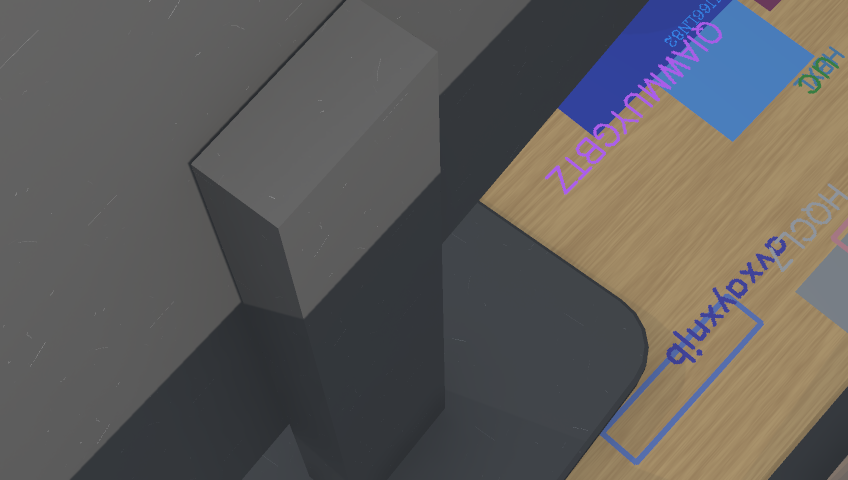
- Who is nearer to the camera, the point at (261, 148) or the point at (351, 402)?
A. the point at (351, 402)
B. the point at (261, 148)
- B
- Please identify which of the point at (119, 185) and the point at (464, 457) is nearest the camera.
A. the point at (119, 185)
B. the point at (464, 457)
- A
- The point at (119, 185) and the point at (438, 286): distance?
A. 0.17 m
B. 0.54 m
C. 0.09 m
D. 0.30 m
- A
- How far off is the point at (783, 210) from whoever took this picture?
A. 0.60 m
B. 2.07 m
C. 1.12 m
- A
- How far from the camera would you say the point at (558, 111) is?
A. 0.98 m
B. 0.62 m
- B
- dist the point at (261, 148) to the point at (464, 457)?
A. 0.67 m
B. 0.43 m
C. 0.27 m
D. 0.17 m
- C
